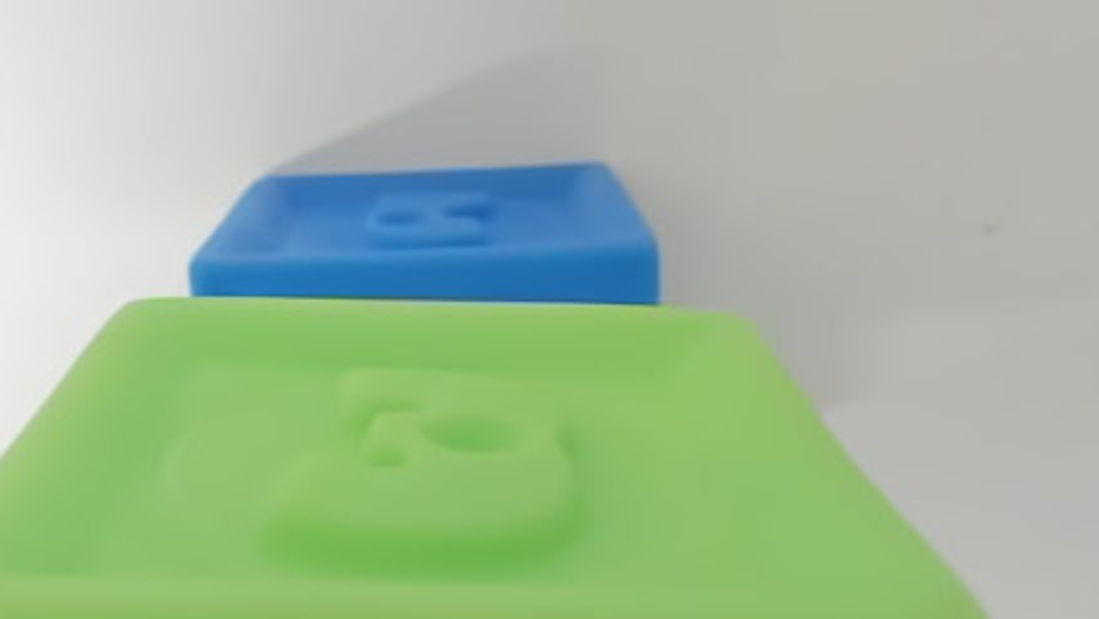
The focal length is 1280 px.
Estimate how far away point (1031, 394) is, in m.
0.20
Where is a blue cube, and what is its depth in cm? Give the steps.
Position in the image: (552, 234)
Edge pixels: (220, 226), (651, 234)
Size in the image = sqrt((651 - 220)^2 + (234 - 226)^2) = 431 px
Physical size ≈ 5.4 cm
Distance = focal length * physical size / size in the image = 1280 * 5.4 / 431 = 16.0 cm
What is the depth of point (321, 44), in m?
0.18
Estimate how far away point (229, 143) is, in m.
0.19
